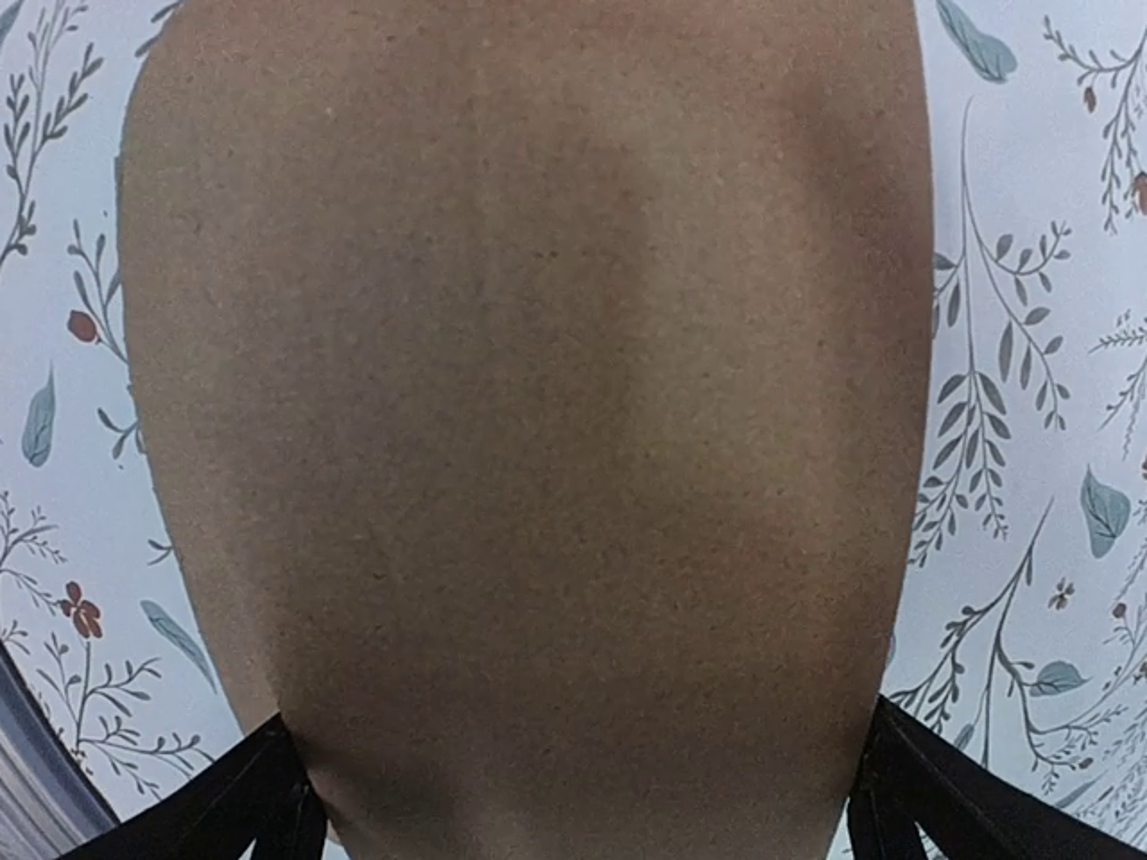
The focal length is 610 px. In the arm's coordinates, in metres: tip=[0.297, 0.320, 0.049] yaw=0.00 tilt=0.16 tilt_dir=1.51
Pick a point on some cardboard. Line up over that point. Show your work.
Cardboard: at (527, 303)
Spot straight below the gripper: (584, 741)
Offset right in the image ≈ -0.004 m
Offset up in the image ≈ 0.071 m
Image right, in the arm's axes = (cos(yaw), sin(yaw)) = (cos(0.00), sin(0.00)) = (1.000, 0.000)
Image up, in the arm's axes = (-sin(yaw), cos(yaw)) = (0.000, 1.000)
Move = offset right × image right + offset up × image up = -0.004 × (1.000, 0.000) + 0.071 × (0.000, 1.000) = (-0.004, 0.071) m
Target = tip + move = (0.297, 0.320) + (-0.004, 0.071) = (0.293, 0.391) m
Distance to move = √((-0.004)² + 0.071²) = 0.071 m
Lined up before the move (within 0.02 m)? 0.071 ≥ 0.02, so no
